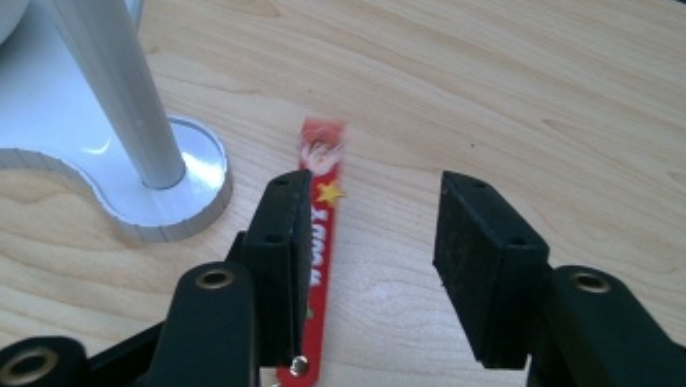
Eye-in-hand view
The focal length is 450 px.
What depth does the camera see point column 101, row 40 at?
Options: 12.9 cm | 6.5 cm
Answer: 12.9 cm
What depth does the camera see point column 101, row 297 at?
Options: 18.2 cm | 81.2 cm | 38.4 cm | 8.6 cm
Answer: 18.2 cm
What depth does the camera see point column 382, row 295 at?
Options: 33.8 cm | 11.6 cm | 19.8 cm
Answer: 19.8 cm
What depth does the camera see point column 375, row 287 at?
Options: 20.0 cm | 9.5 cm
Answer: 20.0 cm
